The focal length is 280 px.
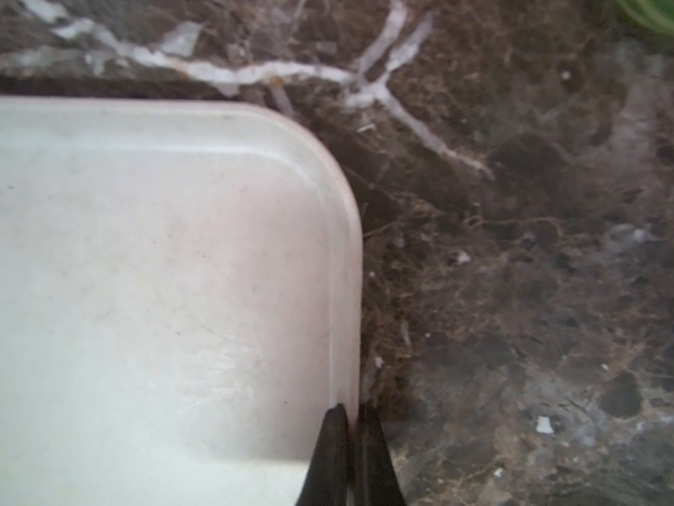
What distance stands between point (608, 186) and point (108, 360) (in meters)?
0.17

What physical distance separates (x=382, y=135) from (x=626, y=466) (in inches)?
5.84

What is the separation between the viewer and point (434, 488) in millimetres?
104

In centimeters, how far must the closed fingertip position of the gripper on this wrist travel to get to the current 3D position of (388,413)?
1.8

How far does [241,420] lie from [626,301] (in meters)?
0.14

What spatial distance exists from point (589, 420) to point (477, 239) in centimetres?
7.9

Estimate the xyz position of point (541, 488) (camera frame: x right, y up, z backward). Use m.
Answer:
(0.079, -0.085, -0.104)

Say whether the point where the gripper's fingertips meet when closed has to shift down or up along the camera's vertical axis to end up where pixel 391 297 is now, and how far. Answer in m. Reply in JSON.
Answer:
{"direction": "up", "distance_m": 0.039}

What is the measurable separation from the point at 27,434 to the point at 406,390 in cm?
12.9

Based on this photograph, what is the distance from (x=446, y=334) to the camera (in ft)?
0.32

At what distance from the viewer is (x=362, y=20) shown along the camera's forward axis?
3.49 inches

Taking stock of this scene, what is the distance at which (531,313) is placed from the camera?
0.316 ft

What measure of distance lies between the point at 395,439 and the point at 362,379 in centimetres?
2.5

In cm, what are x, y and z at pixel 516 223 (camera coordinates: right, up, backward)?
(6.1, 0.9, -9.3)

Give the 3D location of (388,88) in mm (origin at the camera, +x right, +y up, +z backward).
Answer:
(16, 48, -90)

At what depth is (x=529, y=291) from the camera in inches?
3.76

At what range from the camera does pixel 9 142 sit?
8.8 cm

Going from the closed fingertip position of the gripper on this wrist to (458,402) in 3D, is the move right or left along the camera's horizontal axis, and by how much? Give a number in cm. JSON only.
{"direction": "right", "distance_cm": 4.1}

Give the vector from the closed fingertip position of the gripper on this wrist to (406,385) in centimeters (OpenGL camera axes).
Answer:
(2.2, 0.9, -0.7)

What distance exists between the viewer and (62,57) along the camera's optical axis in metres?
0.09

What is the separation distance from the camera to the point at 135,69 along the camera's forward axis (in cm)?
9.1

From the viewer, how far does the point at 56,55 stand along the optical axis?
0.09 m
